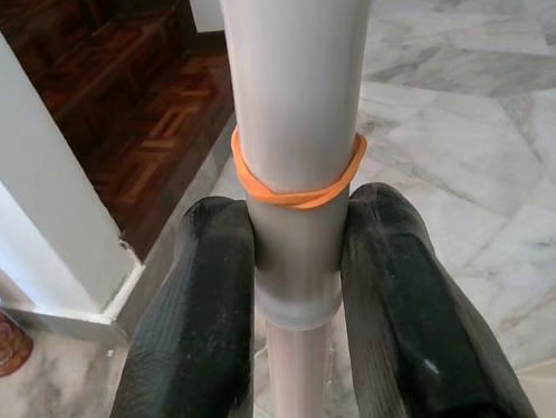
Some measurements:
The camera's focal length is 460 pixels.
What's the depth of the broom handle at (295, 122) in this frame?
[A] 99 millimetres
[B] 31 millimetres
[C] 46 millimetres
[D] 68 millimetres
D
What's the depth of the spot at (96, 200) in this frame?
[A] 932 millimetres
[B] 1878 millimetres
A
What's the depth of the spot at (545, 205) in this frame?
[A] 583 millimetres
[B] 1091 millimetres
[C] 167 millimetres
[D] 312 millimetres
B
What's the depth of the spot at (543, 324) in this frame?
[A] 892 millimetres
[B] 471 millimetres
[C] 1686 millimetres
A
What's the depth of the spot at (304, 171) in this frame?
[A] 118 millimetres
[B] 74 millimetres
B
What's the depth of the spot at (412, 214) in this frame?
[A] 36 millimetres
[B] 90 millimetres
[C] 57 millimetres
B
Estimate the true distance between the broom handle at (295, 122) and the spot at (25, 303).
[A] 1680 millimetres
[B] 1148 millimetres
B
